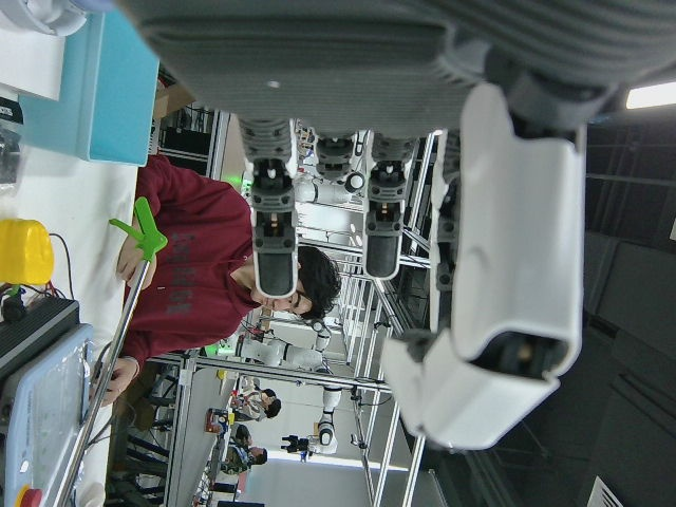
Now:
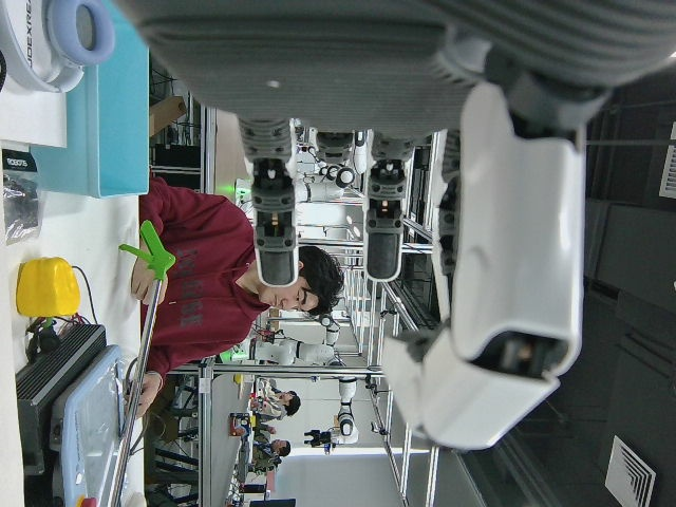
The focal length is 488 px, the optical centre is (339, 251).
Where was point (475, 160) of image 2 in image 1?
on the gripper
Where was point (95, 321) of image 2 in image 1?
[71, 296]
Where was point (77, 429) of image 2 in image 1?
[30, 411]
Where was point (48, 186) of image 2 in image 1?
[32, 140]
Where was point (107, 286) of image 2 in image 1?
[90, 261]
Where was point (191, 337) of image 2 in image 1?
[176, 326]
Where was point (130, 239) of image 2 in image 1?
[122, 214]
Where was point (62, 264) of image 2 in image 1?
[38, 229]
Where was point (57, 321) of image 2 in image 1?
[27, 290]
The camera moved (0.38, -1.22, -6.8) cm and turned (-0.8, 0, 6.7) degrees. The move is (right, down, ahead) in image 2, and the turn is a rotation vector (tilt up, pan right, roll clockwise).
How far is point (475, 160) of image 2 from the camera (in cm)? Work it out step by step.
Match in image 1: it moves with the camera, so can't triangulate
Estimated depth ≈ 8.6 cm
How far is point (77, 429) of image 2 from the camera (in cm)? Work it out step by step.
Match in image 1: (30, 411)
Lens distortion: small
Corrected for the turn = (30, 411) rotated by (0.8, 0, -6.7) degrees = (52, 438)
Shift in x = 52 - 77 = -25 px
Pixels from centre = 52 - 339 = -287 px
Depth = (focal length × move right - pixels from centre × move ahead) / shift = (488 × 0.38 - (-287) × (-6.8)) / (-25) = (185.44 - 1951.6) / (-25) = -1766.16 / (-25) = 70.6 cm
